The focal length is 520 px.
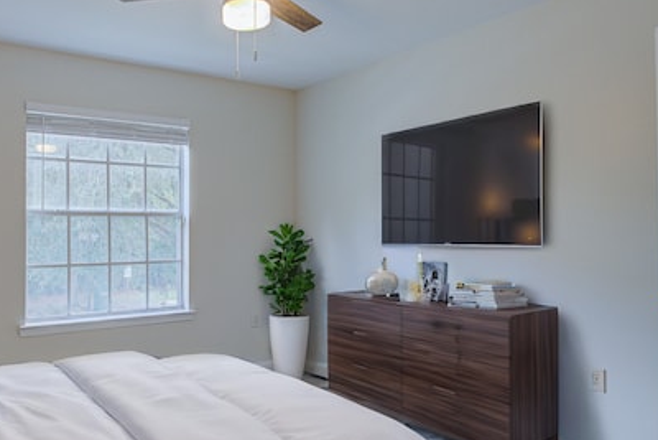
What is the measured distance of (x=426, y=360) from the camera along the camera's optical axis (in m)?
3.23

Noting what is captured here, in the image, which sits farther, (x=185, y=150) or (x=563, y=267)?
(x=185, y=150)

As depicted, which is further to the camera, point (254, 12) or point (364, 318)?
point (364, 318)

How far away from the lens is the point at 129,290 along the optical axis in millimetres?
3947

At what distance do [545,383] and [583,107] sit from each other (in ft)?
4.92

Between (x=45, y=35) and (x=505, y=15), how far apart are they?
2925 millimetres

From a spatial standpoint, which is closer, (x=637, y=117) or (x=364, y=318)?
(x=637, y=117)

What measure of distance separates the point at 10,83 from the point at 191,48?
129 centimetres

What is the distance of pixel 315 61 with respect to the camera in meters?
4.07

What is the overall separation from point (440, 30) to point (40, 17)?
2520 mm

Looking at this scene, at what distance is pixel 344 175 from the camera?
4.46 m

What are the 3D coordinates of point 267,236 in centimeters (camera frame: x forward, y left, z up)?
(471, 57, -15)

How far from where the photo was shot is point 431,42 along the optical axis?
3750mm

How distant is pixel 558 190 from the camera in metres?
3.16

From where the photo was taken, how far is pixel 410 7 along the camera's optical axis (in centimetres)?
315

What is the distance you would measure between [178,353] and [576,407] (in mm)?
2729

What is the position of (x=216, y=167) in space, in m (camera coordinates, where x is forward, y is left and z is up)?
(4.39, 0.97, 0.45)

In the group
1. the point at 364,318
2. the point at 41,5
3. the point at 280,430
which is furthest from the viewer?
the point at 364,318

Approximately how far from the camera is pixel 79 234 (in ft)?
12.2

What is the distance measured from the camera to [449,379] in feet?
10.2

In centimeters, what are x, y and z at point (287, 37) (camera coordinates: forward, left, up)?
(350, 29, 122)

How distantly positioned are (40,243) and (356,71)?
2.78 m

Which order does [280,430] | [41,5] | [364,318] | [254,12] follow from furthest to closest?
1. [364,318]
2. [41,5]
3. [254,12]
4. [280,430]
